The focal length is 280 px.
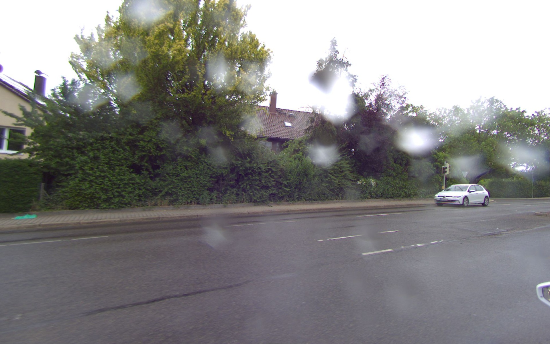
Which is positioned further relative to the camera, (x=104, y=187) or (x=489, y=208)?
(x=489, y=208)

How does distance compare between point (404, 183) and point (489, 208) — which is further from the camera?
point (404, 183)

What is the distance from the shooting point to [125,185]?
40.3 ft

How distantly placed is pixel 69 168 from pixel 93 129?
1.81 meters

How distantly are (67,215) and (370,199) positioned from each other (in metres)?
17.0

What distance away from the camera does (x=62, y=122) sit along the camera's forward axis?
11.4 m

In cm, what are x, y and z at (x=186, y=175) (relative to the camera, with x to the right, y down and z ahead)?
(-441, 4, 1376)

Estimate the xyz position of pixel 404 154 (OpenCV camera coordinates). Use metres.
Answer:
(9.84, -1.48, 21.85)

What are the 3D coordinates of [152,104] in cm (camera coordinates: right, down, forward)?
(-566, -304, 1279)

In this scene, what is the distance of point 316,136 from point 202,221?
10.1 meters

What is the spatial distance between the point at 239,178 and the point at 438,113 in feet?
153

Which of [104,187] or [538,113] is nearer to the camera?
[104,187]

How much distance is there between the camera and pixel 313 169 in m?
17.6

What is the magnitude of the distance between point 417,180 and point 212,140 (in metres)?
16.7

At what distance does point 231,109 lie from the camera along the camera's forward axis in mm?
13618

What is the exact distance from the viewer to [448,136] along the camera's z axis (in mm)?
41262

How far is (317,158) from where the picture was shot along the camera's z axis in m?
18.8

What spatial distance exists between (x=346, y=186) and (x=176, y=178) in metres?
10.9

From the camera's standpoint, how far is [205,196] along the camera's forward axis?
1418 centimetres

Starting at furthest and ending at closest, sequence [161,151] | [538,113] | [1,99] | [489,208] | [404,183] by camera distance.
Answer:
[538,113], [404,183], [1,99], [489,208], [161,151]

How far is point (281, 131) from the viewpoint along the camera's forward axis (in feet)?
90.2

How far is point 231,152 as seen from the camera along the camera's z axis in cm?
1519

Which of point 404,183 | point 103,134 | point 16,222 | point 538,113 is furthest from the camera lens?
point 538,113
